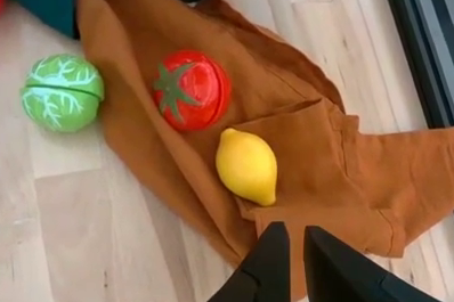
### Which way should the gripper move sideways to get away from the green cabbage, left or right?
Right.

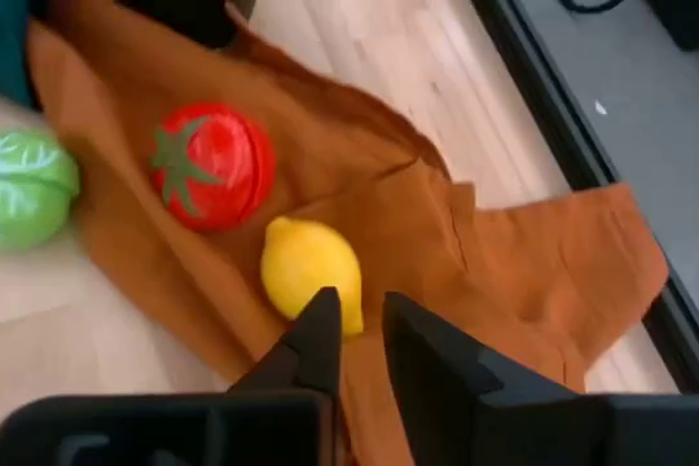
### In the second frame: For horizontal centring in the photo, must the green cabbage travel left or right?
Right.

